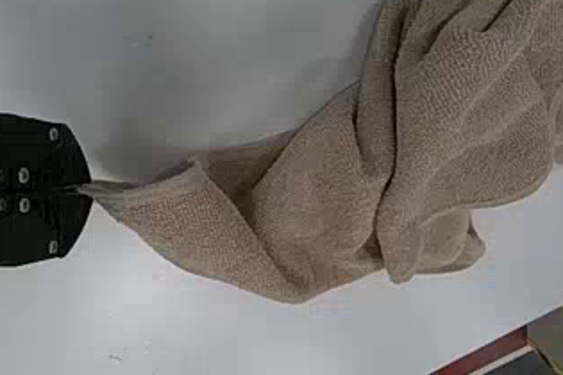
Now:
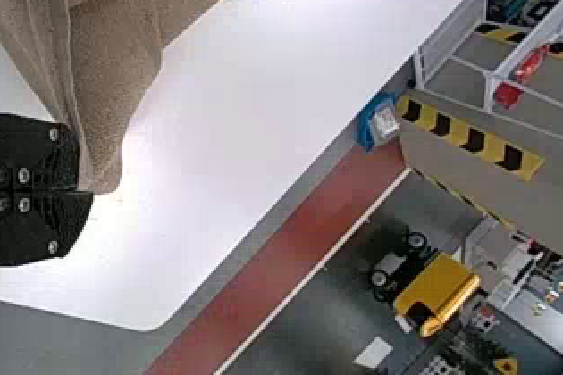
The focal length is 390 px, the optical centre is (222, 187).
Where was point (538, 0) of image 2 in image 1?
out of view
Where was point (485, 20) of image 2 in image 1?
out of view
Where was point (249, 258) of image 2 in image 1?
out of view
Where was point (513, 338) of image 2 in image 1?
out of view
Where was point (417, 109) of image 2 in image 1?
hidden
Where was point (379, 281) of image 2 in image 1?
out of view
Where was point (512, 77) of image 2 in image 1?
out of view
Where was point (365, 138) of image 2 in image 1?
hidden
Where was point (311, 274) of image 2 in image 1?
out of view
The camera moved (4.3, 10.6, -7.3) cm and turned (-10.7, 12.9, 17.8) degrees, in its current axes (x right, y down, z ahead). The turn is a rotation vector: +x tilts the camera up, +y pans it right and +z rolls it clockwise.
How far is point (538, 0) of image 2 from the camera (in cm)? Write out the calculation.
Match in image 1: out of view, so can't triangulate
Depth by eye ≈ 220.0 cm
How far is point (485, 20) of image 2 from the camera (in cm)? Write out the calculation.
Match in image 1: out of view, so can't triangulate
Depth by eye ≈ 225.0 cm
